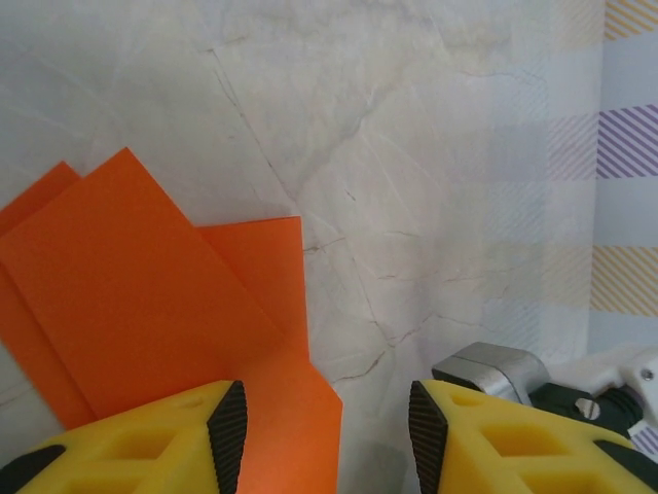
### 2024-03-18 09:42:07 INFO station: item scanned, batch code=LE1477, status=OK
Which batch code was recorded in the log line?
The log line recorded batch code LE1477.

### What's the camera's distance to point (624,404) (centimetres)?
~11.4 cm

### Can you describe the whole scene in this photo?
Several flat orange squares that look like paper lie overlapping on a pale, marble-patterned surface. Two yellow gripper fingers with black ribbed tips reach in from the bottom edge. On the right there is a silver, black and white object near a strip with striped patches of purple and tan.

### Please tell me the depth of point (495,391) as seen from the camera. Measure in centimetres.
~12.4 cm

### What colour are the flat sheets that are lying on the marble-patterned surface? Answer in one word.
Orange

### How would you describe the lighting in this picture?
Dim and soft

